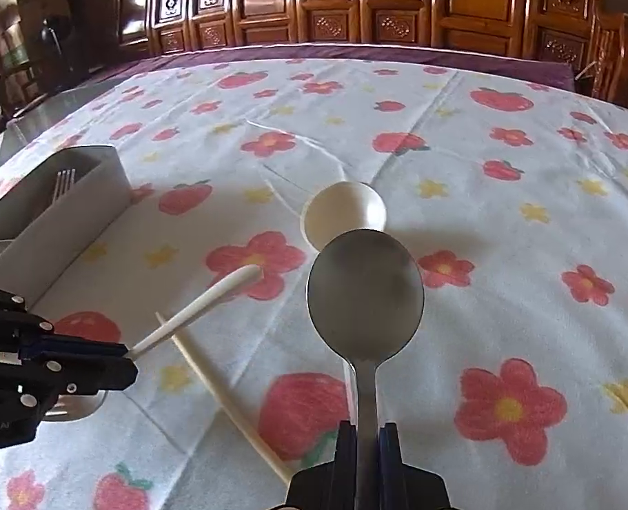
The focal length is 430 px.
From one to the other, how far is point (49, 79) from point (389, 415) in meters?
2.09

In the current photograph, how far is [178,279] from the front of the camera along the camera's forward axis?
280mm

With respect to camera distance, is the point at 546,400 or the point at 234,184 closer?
the point at 546,400

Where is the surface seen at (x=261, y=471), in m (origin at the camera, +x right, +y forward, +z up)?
(-0.026, 0.172, -0.095)

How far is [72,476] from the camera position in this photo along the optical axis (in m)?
0.18

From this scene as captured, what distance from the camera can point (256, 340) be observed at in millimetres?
231

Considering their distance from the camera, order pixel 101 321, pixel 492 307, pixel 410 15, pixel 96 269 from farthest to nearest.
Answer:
1. pixel 410 15
2. pixel 96 269
3. pixel 101 321
4. pixel 492 307

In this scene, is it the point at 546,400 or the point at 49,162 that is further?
the point at 49,162

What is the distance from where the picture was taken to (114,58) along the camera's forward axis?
5.626 ft

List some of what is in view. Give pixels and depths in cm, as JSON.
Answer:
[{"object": "grey steel spoon", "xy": [365, 297], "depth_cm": 14.9}, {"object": "grey plastic utensil tray", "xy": [83, 190], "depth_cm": 31.7}, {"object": "chopstick", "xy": [225, 398], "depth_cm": 20.4}]

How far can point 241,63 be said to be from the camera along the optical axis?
720 mm

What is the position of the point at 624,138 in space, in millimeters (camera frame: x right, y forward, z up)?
(356, 392, 159)

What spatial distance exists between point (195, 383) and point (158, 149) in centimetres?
33.4

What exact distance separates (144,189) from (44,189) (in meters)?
0.12

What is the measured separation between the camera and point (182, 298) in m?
0.27

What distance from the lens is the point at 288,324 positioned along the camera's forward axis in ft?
0.77

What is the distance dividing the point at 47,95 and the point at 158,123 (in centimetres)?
148.3

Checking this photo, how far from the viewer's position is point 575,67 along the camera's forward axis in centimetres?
93.6
